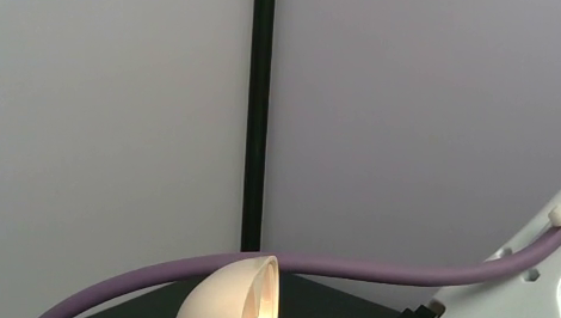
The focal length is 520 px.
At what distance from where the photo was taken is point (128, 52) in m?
0.791

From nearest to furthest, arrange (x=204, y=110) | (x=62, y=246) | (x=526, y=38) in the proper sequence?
(x=526, y=38) → (x=62, y=246) → (x=204, y=110)

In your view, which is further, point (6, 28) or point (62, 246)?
point (62, 246)

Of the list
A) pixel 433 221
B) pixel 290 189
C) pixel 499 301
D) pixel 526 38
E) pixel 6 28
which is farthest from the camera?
pixel 290 189

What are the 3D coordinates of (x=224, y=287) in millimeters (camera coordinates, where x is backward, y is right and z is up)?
(-102, -10, -25)

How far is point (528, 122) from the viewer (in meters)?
0.722

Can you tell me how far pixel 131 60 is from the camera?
79.8 cm

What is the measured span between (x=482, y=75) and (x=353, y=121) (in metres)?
0.235

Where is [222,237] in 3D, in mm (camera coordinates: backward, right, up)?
(-1034, -110, -152)

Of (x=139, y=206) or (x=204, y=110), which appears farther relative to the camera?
(x=204, y=110)

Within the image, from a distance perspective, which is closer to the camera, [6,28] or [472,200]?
[6,28]

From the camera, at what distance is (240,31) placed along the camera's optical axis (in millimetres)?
960

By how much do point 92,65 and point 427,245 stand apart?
58.1 cm

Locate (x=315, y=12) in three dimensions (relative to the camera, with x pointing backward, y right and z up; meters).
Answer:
(-0.925, 0.065, 0.262)

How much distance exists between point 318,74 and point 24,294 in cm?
57.0

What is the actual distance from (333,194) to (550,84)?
411 mm

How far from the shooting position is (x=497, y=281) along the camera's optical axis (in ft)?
0.604

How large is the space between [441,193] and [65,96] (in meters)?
0.572

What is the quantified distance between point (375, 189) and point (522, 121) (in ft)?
0.887

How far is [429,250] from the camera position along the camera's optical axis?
0.839 metres

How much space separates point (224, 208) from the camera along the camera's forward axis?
102.5 centimetres

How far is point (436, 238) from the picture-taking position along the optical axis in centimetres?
83.0

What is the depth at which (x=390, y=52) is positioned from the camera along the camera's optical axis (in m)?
0.842
